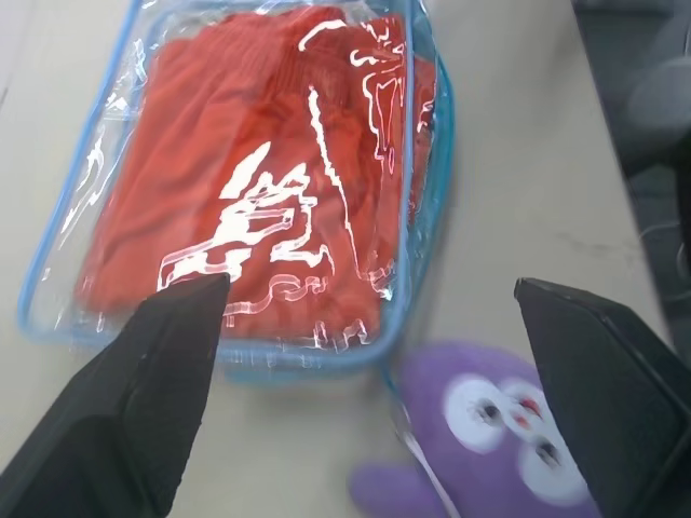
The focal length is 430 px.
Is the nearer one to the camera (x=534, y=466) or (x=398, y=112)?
(x=534, y=466)

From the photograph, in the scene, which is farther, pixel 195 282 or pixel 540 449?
pixel 540 449

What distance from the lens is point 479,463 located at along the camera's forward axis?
16.2 cm

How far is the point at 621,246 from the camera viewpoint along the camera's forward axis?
0.689 feet

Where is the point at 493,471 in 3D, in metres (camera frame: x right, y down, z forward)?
(0.057, 0.081, 0.160)

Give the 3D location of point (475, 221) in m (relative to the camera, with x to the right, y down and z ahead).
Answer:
(0.069, -0.020, 0.222)

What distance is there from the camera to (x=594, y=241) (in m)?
0.21

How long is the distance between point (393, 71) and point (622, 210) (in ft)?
0.47

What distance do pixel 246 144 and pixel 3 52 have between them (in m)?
0.34

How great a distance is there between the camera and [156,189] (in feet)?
0.71

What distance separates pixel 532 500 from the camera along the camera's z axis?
0.500ft

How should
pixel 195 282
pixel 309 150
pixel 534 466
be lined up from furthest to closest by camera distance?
pixel 309 150 > pixel 534 466 > pixel 195 282

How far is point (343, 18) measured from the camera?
0.25 m

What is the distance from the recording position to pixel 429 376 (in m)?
0.18

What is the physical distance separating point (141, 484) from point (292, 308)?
131 millimetres

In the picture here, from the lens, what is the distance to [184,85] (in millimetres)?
241
